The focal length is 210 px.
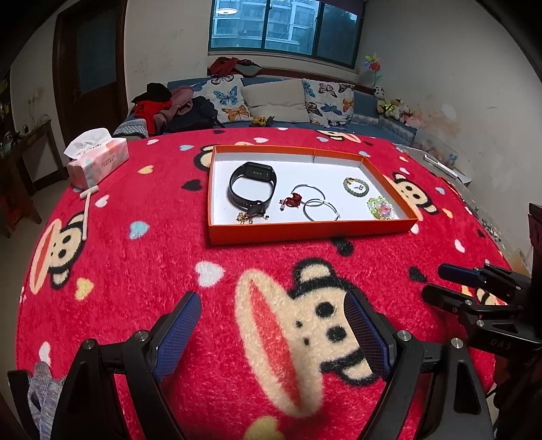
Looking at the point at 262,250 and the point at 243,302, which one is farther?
the point at 262,250

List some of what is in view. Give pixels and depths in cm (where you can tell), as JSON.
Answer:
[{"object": "red knotted charm", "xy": [291, 200], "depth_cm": 27.9}, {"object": "colourful bead bracelet", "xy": [381, 208]}, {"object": "pink tissue pack", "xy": [97, 159]}, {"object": "green bead bracelet", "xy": [356, 186]}, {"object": "white stick", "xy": [86, 209]}, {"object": "small gold charm", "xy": [246, 218]}]

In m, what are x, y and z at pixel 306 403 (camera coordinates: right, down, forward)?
(0.027, 0.133, 0.123)

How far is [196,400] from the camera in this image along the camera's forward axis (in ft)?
0.380

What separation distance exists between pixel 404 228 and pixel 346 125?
194.4cm

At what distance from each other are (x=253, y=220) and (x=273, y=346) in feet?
0.486

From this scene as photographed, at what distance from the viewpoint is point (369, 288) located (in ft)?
0.667

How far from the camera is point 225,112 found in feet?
4.539

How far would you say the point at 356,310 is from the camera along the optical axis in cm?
9.5

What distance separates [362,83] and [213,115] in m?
2.286

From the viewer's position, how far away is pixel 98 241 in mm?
203

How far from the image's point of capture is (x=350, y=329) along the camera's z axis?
6.72 inches

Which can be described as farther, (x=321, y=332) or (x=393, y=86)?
(x=393, y=86)

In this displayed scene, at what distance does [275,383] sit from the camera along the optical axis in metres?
0.134

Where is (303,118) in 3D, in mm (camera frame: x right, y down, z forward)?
(283, -1040, 1629)

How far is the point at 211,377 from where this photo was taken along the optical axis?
5.19 inches

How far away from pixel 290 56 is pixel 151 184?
2620mm
